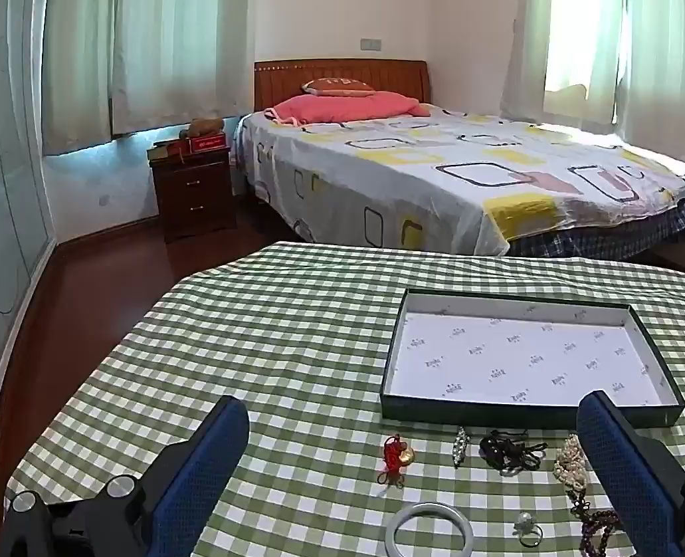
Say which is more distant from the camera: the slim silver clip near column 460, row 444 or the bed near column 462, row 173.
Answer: The bed, by depth.
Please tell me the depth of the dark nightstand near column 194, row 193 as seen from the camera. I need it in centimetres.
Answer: Somewhere near 216.1 centimetres.
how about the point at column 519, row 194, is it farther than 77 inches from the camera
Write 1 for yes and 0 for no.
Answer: 0
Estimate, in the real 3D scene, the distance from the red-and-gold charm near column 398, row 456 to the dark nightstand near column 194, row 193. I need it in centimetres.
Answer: Close to 212.2 centimetres.
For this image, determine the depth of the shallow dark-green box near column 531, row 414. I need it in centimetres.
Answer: Looks like 34.6 centimetres.
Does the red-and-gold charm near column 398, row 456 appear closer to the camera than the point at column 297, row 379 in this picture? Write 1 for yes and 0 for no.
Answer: 1
